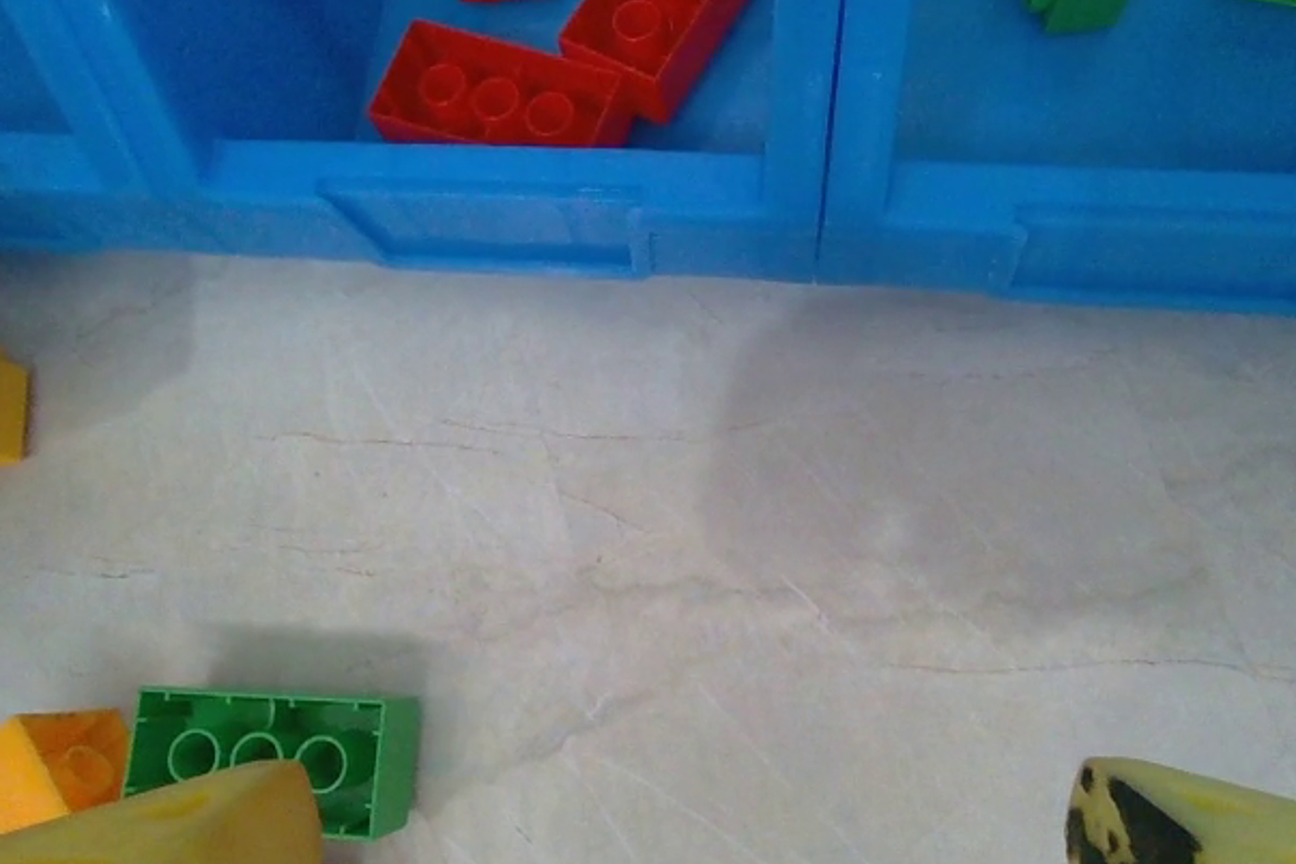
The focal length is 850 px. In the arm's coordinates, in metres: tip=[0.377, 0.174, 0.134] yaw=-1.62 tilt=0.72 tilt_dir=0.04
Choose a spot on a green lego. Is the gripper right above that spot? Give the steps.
Green lego: pixel (355, 746)
Going straight down, the gripper lands at: (727, 752)
Offset right in the image ≈ -0.086 m
Offset up in the image ≈ 0.002 m
Image right, in the arm's axes = (cos(yaw), sin(yaw)) = (cos(-1.62), sin(-1.62)) = (-0.049, -0.999)
Image up, in the arm's axes = (-sin(yaw), cos(yaw)) = (0.999, -0.049)
Move = offset right · image right + offset up · image up = -0.086 · (-0.049, -0.999) + 0.002 · (0.999, -0.049) = (0.006, 0.086) m
Target = tip + move = (0.377, 0.174) + (0.006, 0.086) = (0.383, 0.260) m
Length of the move = √(0.006² + 0.086²) = 0.086 m
Lined up (within 0.02 m)? 0.086 ≥ 0.02, so no
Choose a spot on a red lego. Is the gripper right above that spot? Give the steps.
Red lego: pixel (456, 87)
Going straight down, the gripper lands at: (727, 752)
Offset right in the image ≈ -0.069 m
Offset up in the image ≈ 0.174 m
Image right, in the arm's axes = (cos(yaw), sin(yaw)) = (cos(-1.62), sin(-1.62)) = (-0.049, -0.999)
Image up, in the arm's axes = (-sin(yaw), cos(yaw)) = (0.999, -0.049)
Move = offset right · image right + offset up · image up = -0.069 · (-0.049, -0.999) + 0.174 · (0.999, -0.049) = (0.177, 0.060) m
Target = tip + move = (0.377, 0.174) + (0.177, 0.060) = (0.554, 0.234) m
Length of the move = √(0.177² + 0.060²) = 0.187 m
Lined up (within 0.02 m)? 0.187 ≥ 0.02, so no
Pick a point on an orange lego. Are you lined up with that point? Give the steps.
Orange lego: pixel (65, 761)
Going straight down, the gripper lands at: (727, 752)
Offset right in the image ≈ -0.156 m
Offset up in the image ≈ -0.002 m
Image right, in the arm's axes = (cos(yaw), sin(yaw)) = (cos(-1.62), sin(-1.62)) = (-0.049, -0.999)
Image up, in the arm's axes = (-sin(yaw), cos(yaw)) = (0.999, -0.049)
Move = offset right · image right + offset up · image up = -0.156 · (-0.049, -0.999) + (-0.002) · (0.999, -0.049) = (0.006, 0.156) m
Target = tip + move = (0.377, 0.174) + (0.006, 0.156) = (0.383, 0.330) m
Length of the move = √(0.006² + 0.156²) = 0.156 m
Lined up (within 0.02 m)? 0.156 ≥ 0.02, so no
